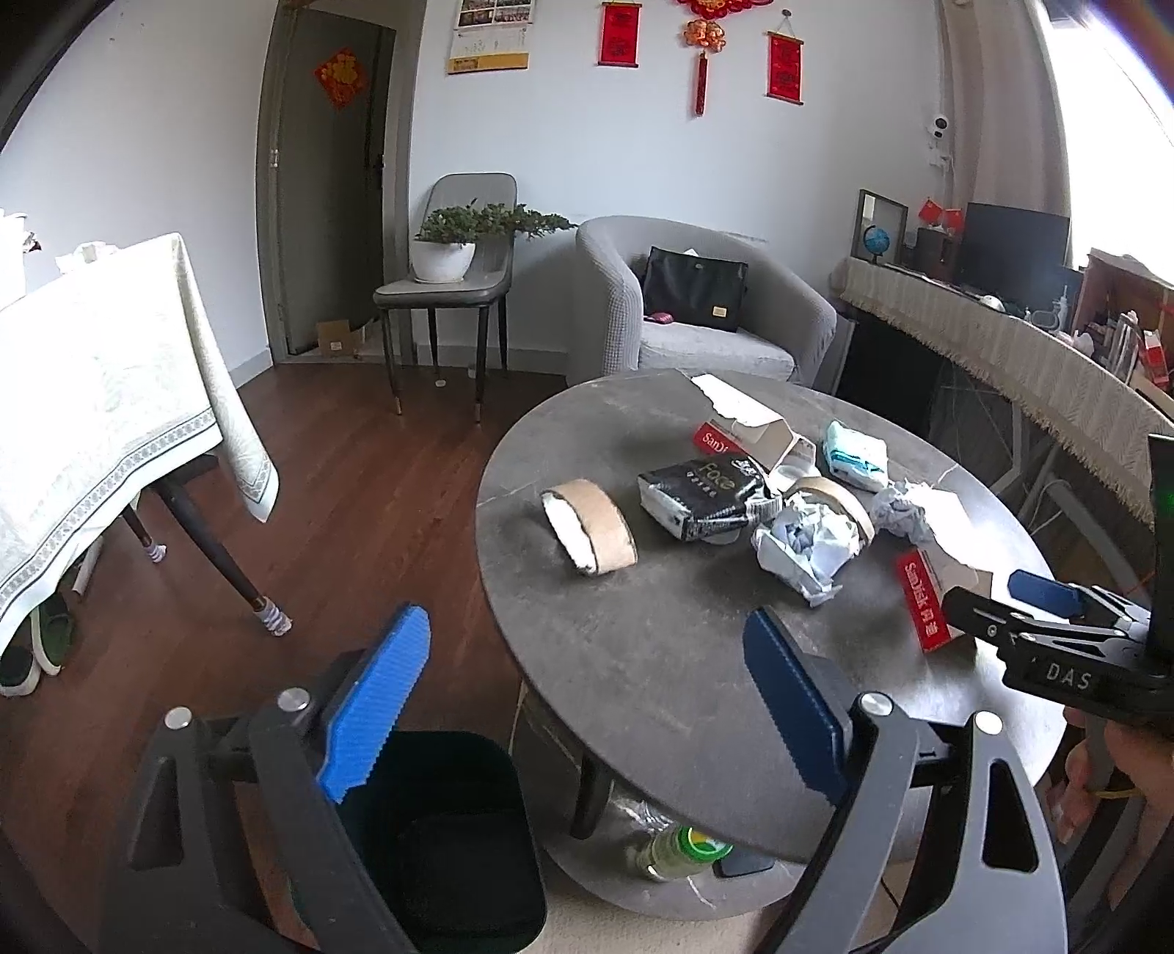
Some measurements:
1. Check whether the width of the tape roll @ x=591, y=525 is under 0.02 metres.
no
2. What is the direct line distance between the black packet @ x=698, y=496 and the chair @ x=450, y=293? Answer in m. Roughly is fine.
1.21
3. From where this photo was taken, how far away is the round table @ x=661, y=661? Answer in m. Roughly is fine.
0.18
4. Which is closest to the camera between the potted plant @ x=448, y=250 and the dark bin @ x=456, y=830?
dark bin
